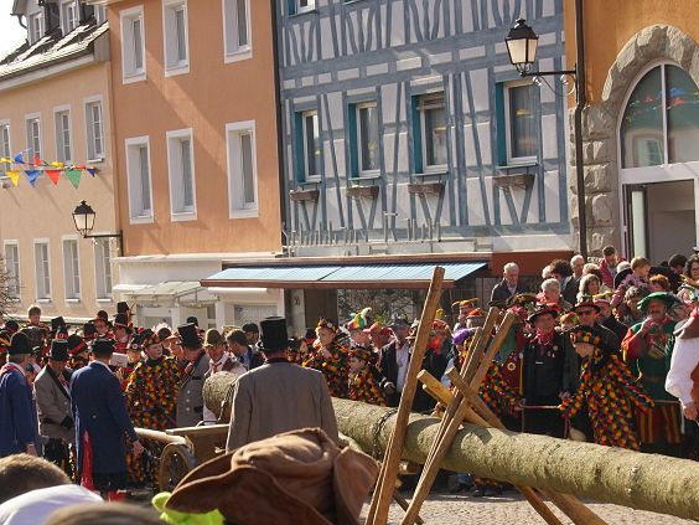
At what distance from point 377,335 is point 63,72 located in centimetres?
2212

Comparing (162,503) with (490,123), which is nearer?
(162,503)

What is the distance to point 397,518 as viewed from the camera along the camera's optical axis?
13.1 meters

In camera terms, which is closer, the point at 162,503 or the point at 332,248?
the point at 162,503

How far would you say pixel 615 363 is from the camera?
42.9 ft

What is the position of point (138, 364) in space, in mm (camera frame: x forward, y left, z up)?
(16493, 2329, -1119)

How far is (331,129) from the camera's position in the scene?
26.7m

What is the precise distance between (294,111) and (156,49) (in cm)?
558

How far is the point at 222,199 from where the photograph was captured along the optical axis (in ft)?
99.0

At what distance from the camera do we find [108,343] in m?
13.6

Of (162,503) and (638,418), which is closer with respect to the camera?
(162,503)

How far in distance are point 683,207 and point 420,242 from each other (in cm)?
527

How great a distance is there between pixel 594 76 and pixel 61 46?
19.1 metres

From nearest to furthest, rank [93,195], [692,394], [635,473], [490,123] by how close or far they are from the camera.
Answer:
1. [635,473]
2. [692,394]
3. [490,123]
4. [93,195]

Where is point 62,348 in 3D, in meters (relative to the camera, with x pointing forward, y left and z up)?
(14.51, 2.78, -0.83)

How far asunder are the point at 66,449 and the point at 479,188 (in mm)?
9874

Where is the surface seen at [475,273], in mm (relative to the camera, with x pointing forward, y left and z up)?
(22896, -1907, -172)

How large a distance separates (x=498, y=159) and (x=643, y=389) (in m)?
10.1

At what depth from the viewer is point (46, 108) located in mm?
37213

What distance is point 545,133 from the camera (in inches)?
871

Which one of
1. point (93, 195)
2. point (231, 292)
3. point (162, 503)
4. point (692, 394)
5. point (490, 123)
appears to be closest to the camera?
point (162, 503)

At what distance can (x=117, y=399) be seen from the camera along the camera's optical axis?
43.3ft

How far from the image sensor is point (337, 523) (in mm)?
4386
